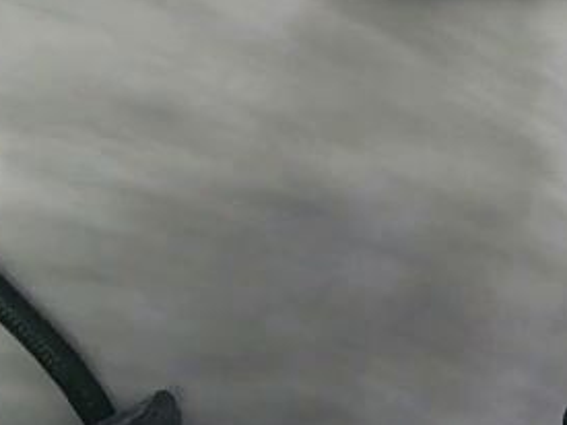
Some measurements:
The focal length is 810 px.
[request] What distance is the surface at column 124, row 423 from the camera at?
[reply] 130 millimeters
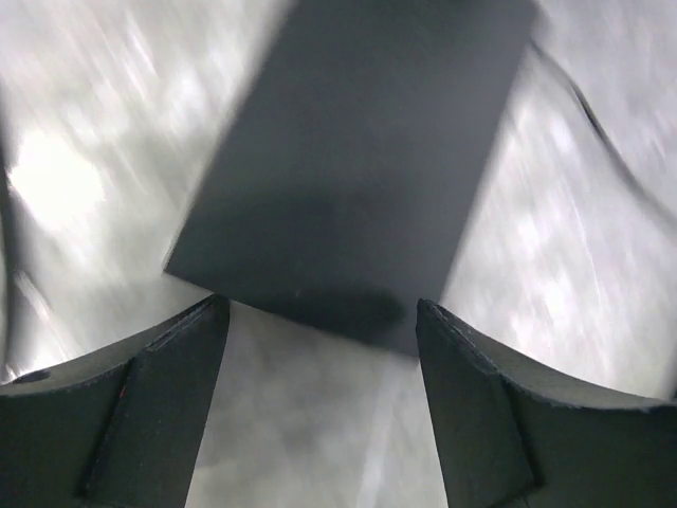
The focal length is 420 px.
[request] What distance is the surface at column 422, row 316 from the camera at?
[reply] 142 millimeters
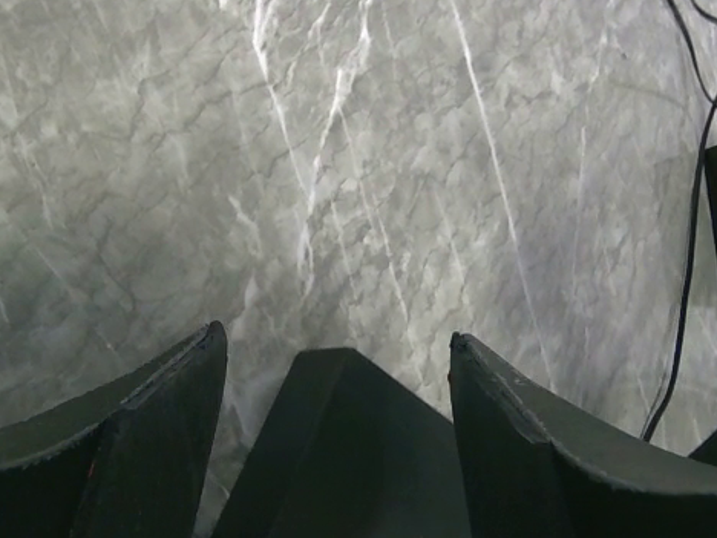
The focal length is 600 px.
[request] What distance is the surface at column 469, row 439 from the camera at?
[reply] 123 millimeters
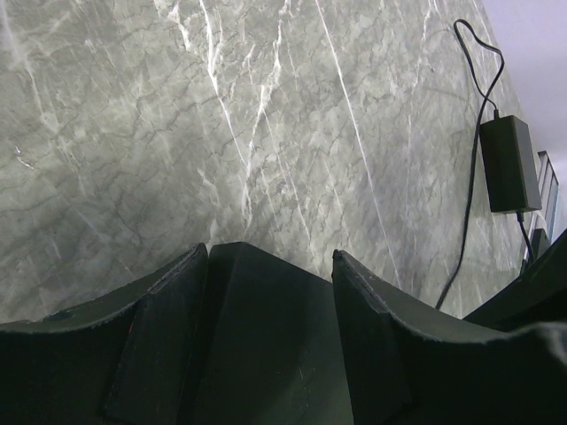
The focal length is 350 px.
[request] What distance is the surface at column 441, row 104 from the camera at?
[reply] 346 millimeters
